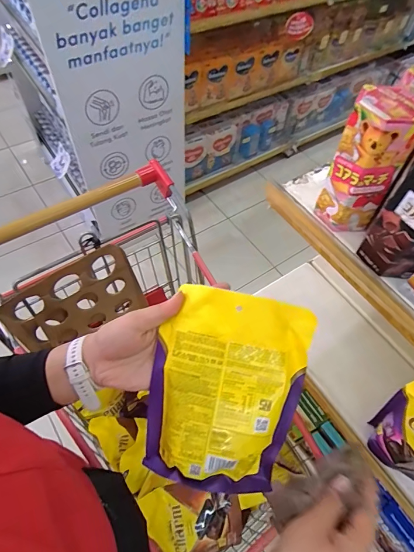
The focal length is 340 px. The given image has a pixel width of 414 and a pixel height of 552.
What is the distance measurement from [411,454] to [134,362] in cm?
39.6

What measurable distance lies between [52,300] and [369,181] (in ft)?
1.797

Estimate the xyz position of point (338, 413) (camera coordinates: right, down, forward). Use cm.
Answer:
(21.8, 22.8, 55.9)

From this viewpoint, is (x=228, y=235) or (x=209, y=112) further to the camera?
(x=228, y=235)

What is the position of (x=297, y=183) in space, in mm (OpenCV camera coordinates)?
(114, -116, 430)

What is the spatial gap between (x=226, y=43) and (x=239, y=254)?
92.7cm

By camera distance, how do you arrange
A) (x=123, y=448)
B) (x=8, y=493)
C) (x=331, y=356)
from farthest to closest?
(x=123, y=448)
(x=331, y=356)
(x=8, y=493)

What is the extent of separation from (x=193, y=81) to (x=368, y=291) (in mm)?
1361

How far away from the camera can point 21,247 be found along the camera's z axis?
1.625 m

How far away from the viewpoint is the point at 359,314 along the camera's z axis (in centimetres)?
65.9

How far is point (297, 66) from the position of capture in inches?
64.43

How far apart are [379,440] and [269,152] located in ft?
6.068

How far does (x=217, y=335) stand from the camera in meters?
0.342

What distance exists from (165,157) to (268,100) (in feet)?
2.344

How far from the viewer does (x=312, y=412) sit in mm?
729

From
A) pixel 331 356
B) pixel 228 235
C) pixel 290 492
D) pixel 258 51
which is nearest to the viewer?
pixel 290 492

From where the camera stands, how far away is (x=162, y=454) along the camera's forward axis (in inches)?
14.19

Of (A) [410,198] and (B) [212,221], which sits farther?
(B) [212,221]

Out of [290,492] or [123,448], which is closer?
[290,492]

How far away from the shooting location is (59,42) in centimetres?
93.3

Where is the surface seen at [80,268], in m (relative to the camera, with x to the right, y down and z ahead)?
(-0.229, -0.014, 0.627)

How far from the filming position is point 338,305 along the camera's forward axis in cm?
67.9

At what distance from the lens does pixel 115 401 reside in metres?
0.831
